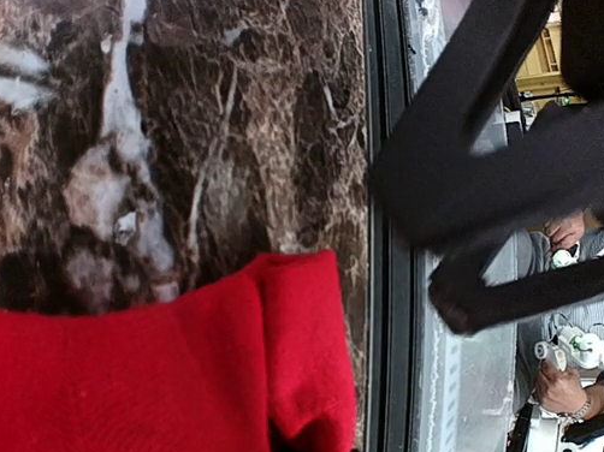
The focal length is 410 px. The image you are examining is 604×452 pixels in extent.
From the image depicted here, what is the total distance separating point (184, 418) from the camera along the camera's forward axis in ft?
0.212

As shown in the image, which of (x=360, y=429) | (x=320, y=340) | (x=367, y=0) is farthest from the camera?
(x=367, y=0)

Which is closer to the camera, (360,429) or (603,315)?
(360,429)

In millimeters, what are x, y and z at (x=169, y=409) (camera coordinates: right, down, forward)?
(-23, 31, 63)

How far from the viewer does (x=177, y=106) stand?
75 mm

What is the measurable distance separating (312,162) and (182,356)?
6.5 centimetres

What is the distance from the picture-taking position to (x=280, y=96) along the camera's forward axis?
4.06 inches

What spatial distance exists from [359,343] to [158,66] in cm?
10.1

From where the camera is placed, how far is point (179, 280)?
2.88 inches

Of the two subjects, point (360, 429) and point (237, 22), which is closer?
point (237, 22)

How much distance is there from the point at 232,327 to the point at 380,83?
4.91 inches

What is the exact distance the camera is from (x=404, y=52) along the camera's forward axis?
195 millimetres

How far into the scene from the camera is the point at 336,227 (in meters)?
0.122

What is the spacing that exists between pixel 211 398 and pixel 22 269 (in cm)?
4.1

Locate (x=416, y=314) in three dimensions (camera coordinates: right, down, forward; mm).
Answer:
(51, 39, 177)

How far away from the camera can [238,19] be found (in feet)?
0.299

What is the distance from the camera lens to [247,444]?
0.242 feet

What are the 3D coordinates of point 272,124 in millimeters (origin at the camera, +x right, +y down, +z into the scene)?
(-7, -25, 100)

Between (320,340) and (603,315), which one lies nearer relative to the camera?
(320,340)

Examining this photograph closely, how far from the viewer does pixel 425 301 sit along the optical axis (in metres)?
0.185

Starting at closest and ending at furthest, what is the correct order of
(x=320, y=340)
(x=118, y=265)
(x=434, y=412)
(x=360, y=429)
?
(x=118, y=265) → (x=320, y=340) → (x=360, y=429) → (x=434, y=412)

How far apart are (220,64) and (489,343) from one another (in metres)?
0.323

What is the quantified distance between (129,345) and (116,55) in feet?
0.161
